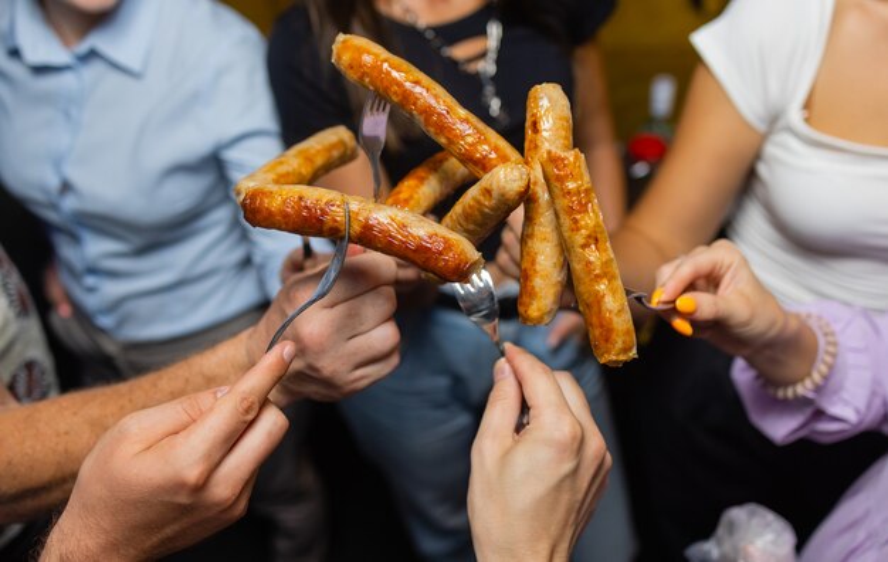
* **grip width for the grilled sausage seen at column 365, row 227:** 26 millimeters
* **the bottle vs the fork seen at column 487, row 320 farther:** the bottle
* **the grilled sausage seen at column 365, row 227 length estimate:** 143 millimeters
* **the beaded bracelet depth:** 702 millimeters
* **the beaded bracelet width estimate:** 59 millimeters
